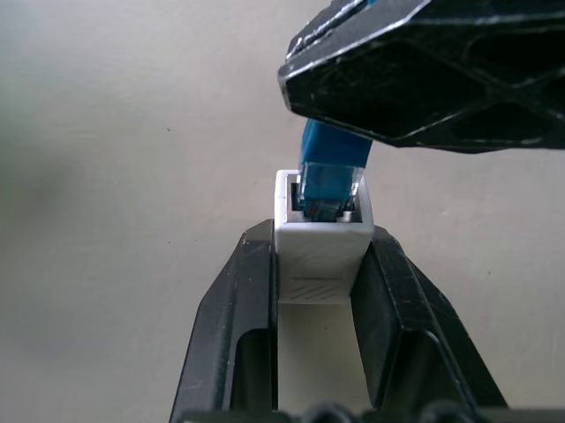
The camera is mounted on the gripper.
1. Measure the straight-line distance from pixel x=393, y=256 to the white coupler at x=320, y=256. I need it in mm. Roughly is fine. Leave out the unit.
16
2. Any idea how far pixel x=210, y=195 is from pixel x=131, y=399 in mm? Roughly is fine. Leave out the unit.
61
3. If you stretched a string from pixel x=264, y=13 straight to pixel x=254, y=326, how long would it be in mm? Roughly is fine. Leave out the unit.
135
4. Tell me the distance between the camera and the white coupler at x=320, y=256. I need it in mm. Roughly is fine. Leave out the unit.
79
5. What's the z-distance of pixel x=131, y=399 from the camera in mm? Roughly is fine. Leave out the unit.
87
